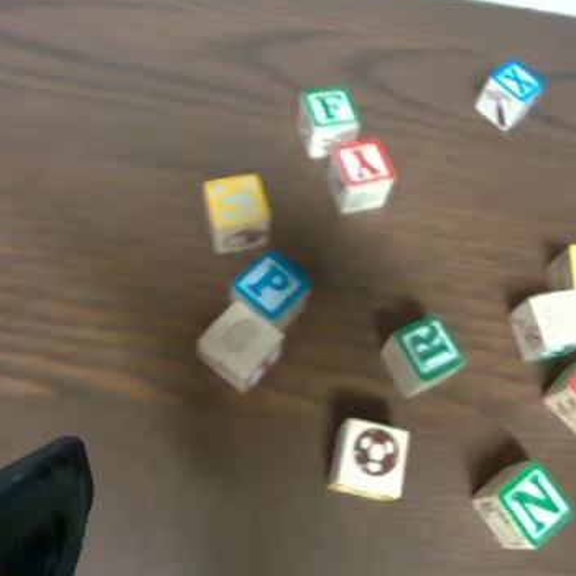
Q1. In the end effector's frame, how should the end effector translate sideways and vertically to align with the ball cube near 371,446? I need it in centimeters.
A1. Move 1.2 cm to the right and 10.5 cm down.

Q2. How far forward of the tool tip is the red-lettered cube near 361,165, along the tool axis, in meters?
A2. 0.242 m ahead.

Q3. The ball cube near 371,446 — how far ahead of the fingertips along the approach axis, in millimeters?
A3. The ball cube near 371,446 is 117 mm ahead.

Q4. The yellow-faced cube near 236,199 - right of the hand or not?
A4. Nope.

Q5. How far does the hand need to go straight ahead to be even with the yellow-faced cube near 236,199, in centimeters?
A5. Roughly 21.0 cm ahead of the tips.

